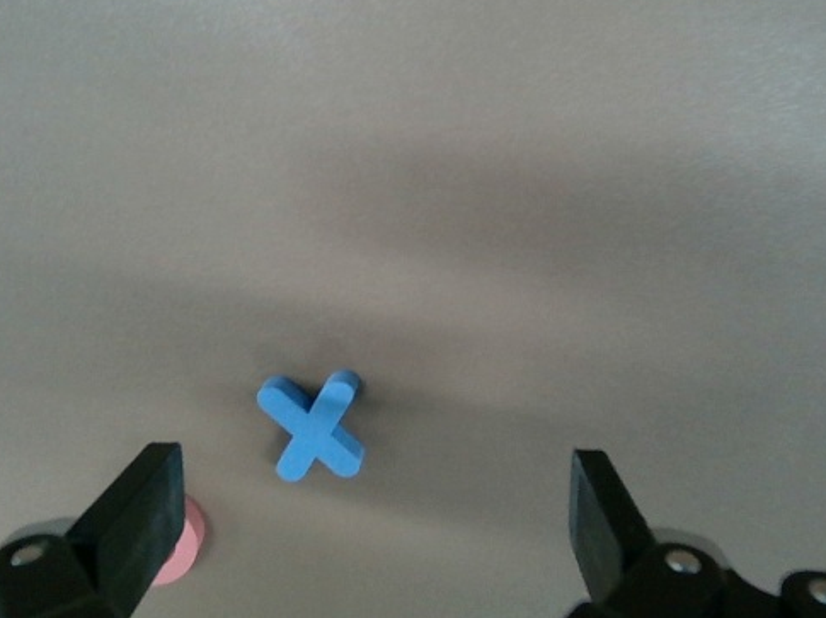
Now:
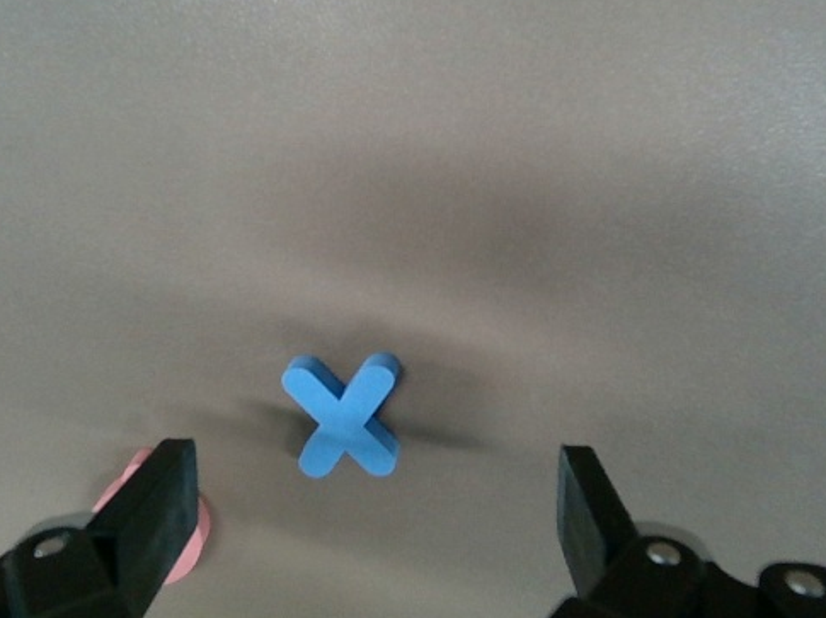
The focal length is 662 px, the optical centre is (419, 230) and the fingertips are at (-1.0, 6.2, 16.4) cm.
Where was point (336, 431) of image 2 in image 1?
[307, 440]
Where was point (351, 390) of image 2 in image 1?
[317, 404]
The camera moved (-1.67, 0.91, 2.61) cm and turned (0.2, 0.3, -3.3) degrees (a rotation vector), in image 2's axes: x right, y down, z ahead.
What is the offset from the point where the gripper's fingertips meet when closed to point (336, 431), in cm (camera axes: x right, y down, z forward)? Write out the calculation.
Match in image 1: (307, 440)
Lens distortion: small
Without the rotation = (307, 440) rotated by (-0.2, -0.3, 3.3) degrees = (291, 436)
Disparity in x = 291 - 336 = -45 px
Pixels from centre = 291 - 419 = -128 px
Depth = (focal length * move right - pixels from centre * move ahead) / disparity = (662 * (-1.67) - (-128) * 2.61) / (-45) = (-1105.54 - (-334.08)) / (-45) = -771.46 / (-45) = 17.1 cm
Right of the camera = (x - centre x) * depth / focal length = (336 - 419) * 17.1 / 662 = -2.1 cm
Down from the camera = (y - centre y) * depth / focal length = (431 - 230) * 17.1 / 662 = 5.2 cm
From the fingertips = (right, down, depth) - fingertips = (-2.1, 5.2, 17.1) - (-1.0, 6.2, 16.4) = (-1.1, -1.0, 0.7) cm
Between the fingers? maybe
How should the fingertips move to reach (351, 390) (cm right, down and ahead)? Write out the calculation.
Match in image 1: (317, 404)
Lens distortion: small
Without the rotation = (317, 404) rotated by (-0.2, -0.3, 3.3) degrees = (303, 400)
Disparity in x = 303 - 351 = -48 px
Pixels from centre = 303 - 419 = -116 px
Depth = (focal length * move right - pixels from centre * move ahead) / disparity = (662 * (-1.67) - (-116) * 2.61) / (-48) = (-1105.54 - (-302.76)) / (-48) = -802.78 / (-48) = 16.7 cm
Right of the camera = (x - centre x) * depth / focal length = (351 - 419) * 16.7 / 662 = -1.7 cm
Down from the camera = (y - centre y) * depth / focal length = (390 - 230) * 16.7 / 662 = 4.0 cm
From the fingertips = (right, down, depth) - fingertips = (-1.7, 4.0, 16.7) - (-1.0, 6.2, 16.4) = (-0.7, -2.2, 0.3) cm
Between the fingers? no
